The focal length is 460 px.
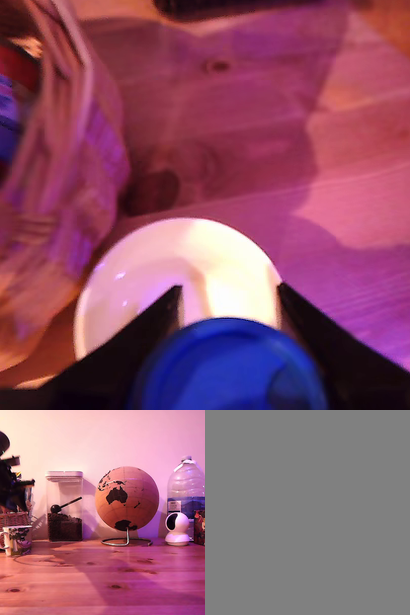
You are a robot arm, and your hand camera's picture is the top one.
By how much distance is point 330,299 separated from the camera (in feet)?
0.855

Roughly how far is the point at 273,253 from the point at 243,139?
0.254ft

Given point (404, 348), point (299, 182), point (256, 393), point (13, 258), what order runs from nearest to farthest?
point (256, 393)
point (13, 258)
point (404, 348)
point (299, 182)

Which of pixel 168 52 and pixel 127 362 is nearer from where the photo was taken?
pixel 127 362

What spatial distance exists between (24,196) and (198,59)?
0.675 ft

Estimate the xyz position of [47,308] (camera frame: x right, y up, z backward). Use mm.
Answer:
(-65, -43, -192)

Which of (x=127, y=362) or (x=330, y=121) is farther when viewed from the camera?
(x=330, y=121)

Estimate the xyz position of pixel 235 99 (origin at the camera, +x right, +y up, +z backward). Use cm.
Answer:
(2.0, 7.1, -30.6)

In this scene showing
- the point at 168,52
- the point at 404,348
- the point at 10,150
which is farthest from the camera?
the point at 168,52

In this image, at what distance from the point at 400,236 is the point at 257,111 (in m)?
0.118

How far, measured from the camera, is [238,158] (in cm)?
29.0

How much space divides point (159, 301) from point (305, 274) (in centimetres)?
16.2

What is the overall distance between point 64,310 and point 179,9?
21.2 cm

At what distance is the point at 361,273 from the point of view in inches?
10.51

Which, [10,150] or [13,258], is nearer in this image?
[13,258]

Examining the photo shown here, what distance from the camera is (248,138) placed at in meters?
0.296

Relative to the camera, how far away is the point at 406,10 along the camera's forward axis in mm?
342

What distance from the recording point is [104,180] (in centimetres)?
19.6

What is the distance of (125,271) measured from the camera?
20.0 cm

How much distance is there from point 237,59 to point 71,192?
7.62 inches

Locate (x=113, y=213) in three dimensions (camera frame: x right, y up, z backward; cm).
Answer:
(-4.4, -0.4, -22.1)

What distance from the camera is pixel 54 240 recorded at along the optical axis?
16.1cm

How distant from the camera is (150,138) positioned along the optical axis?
292 millimetres
